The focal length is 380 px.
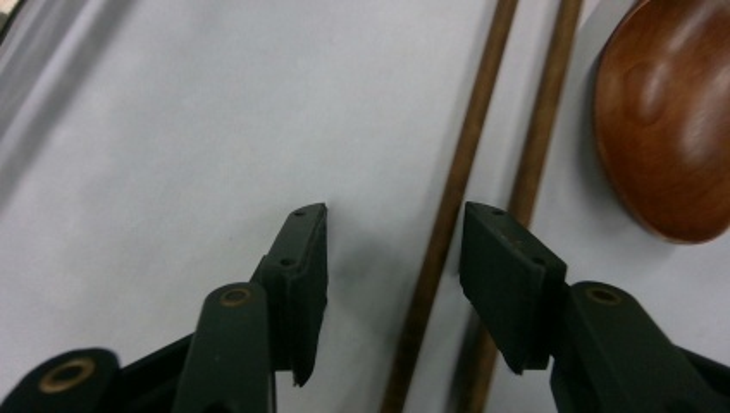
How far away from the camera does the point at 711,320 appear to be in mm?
111

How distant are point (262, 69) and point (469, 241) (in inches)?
2.99

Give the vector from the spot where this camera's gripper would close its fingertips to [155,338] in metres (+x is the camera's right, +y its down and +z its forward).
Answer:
(-0.074, 0.033, 0.000)

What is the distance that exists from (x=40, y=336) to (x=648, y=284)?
0.18 meters

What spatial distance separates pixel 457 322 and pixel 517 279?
47mm

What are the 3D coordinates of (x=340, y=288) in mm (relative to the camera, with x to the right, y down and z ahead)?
(-7, 24, 112)

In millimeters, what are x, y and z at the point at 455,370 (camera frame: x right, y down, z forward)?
(27, 50, 113)

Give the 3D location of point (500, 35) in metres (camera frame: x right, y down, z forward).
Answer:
(0.039, -0.050, 0.108)

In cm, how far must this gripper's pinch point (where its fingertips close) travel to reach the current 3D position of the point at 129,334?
8.8

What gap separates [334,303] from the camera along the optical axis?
0.369 ft

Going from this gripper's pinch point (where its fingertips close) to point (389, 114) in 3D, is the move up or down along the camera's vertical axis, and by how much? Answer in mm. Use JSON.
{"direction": "up", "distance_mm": 35}

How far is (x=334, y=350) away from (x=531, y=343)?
0.204 feet

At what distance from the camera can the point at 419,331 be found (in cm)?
11.3

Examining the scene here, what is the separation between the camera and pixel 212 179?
111mm

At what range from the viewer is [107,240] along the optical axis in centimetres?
11.2

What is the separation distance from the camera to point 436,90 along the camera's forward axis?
109 millimetres

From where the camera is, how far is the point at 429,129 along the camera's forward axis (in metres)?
0.11

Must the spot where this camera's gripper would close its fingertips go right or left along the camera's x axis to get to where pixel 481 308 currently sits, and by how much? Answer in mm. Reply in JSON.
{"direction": "right", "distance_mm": 17}

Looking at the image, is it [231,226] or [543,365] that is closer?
[543,365]

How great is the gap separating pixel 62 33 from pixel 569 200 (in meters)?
0.16

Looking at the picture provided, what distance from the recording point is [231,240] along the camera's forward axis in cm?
11.2

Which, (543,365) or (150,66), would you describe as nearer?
(543,365)

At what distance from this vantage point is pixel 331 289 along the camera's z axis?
0.11 meters
